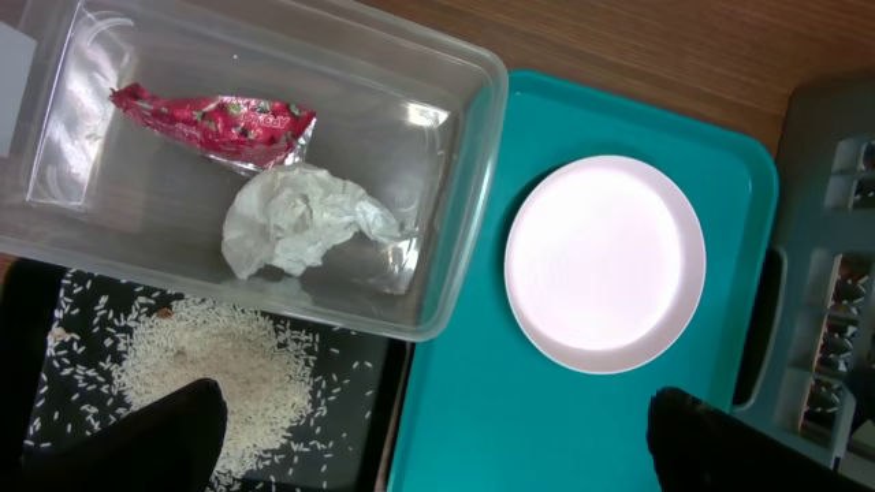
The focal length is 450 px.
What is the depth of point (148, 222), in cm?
33.7
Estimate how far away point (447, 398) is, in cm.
38.0
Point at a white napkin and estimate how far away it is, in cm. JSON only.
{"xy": [302, 209], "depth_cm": 32.4}
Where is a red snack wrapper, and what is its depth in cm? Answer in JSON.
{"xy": [250, 131], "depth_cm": 32.6}
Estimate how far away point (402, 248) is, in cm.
36.9
